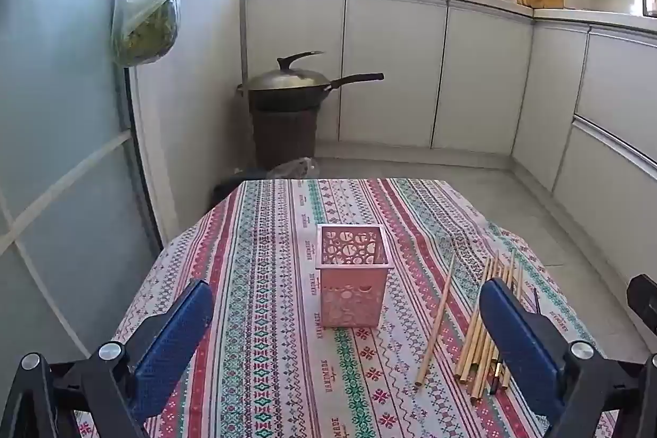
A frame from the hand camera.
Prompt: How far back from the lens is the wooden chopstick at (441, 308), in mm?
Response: about 389 millimeters

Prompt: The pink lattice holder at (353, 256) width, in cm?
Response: about 6.8 centimeters

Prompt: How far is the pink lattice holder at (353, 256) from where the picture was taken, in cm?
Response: about 39.8 centimeters

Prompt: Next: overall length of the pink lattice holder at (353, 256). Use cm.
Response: about 12.2 centimeters

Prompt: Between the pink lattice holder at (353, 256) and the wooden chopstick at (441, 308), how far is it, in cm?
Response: about 13.4 centimeters

